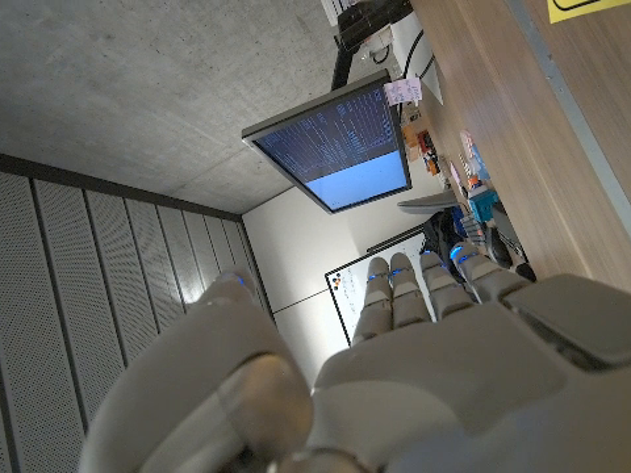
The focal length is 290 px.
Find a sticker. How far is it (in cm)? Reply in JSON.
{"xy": [402, 91], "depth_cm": 65.9}
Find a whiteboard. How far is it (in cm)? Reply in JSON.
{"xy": [346, 291], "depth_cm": 212.0}
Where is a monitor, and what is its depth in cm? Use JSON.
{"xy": [331, 142], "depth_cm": 80.5}
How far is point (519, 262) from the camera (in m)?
0.71
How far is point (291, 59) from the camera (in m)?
1.34
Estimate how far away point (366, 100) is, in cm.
67.8
